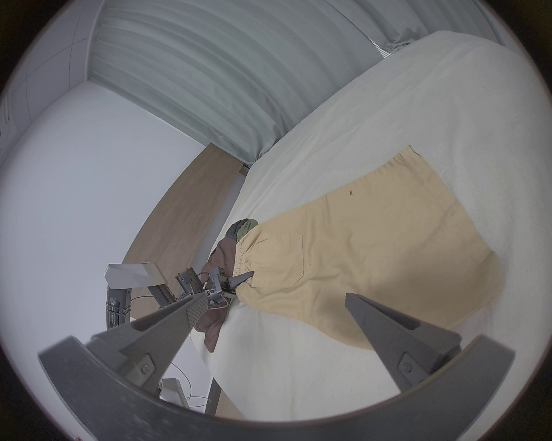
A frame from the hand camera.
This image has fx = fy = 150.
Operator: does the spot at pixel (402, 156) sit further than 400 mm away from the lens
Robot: no
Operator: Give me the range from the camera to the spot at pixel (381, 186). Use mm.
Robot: The camera is 226 mm from the spot at pixel (381, 186).
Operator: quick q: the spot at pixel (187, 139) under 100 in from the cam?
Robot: yes
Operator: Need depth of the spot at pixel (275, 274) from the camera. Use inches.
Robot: The camera is 12.6 in from the spot at pixel (275, 274).
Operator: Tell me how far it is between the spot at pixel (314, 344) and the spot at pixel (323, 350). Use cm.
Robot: approx 1.9 cm
